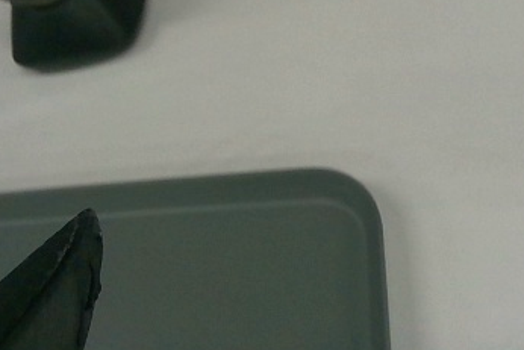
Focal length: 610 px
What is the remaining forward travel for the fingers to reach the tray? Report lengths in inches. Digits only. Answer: 4.2
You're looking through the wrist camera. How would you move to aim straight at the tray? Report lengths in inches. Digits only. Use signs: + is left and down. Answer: [1.3, 6.3]
